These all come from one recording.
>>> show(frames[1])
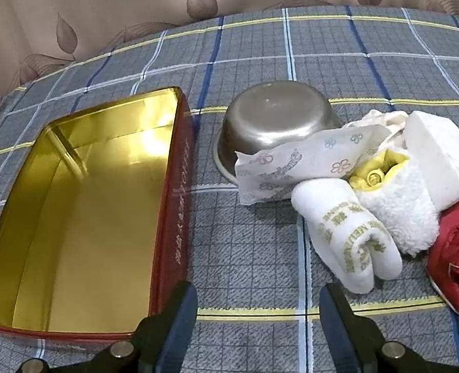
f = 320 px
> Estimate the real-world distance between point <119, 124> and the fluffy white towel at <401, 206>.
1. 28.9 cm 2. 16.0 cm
1
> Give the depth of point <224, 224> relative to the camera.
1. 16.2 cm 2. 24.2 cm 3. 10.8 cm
2
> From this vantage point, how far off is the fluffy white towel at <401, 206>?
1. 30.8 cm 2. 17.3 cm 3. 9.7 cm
2
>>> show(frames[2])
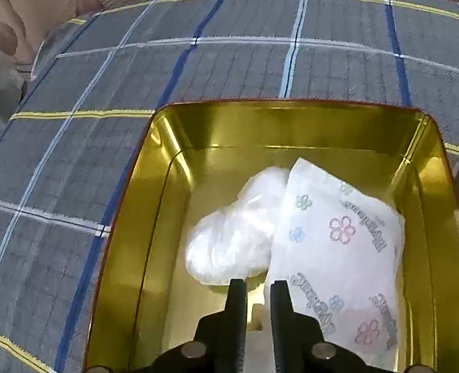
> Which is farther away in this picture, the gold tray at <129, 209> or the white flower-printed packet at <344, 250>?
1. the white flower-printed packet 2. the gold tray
2
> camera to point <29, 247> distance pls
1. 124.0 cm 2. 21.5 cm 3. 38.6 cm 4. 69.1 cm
2
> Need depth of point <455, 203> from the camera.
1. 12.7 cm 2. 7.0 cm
1
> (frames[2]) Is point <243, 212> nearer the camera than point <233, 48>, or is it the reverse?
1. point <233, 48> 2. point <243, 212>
2
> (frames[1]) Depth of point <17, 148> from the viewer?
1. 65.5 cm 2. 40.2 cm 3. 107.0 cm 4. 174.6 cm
2
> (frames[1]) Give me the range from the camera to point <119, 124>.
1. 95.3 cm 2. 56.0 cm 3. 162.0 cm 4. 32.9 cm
4
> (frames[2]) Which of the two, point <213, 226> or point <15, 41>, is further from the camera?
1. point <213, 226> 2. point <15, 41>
2
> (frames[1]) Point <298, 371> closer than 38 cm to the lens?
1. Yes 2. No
1
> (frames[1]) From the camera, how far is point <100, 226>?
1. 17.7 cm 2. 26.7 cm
2
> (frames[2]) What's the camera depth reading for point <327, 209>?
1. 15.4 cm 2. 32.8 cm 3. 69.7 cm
1
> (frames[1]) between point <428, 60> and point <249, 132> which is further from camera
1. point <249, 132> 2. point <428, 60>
2
